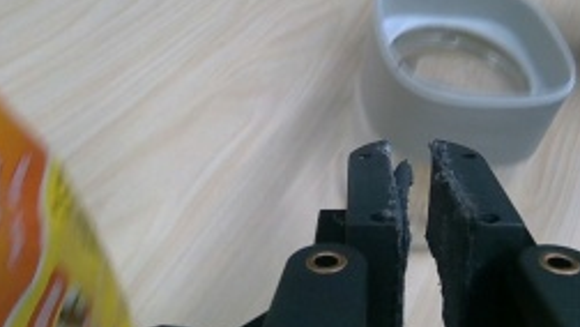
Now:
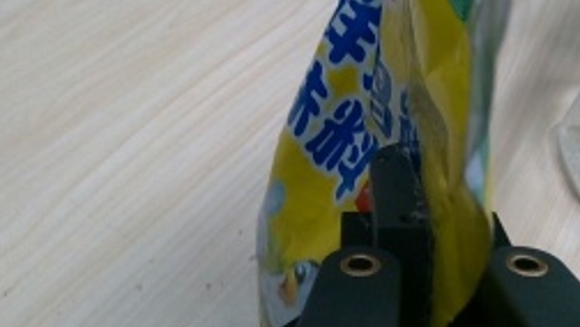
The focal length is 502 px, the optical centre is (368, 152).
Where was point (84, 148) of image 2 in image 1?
out of view
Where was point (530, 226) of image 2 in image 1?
hidden
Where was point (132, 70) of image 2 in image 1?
out of view
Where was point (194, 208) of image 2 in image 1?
out of view
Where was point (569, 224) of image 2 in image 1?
hidden
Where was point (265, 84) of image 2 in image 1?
hidden
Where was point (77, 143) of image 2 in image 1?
out of view
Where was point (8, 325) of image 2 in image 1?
out of view
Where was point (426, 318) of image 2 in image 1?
on the gripper
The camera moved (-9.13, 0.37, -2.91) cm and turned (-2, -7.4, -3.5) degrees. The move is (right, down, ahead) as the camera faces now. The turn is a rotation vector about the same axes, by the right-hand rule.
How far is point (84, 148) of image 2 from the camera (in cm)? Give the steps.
Same point in image 1: out of view, so can't triangulate
Depth ≈ 26.6 cm
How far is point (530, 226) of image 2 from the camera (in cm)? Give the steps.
Same point in image 1: hidden, so can't triangulate
Depth ≈ 26.3 cm
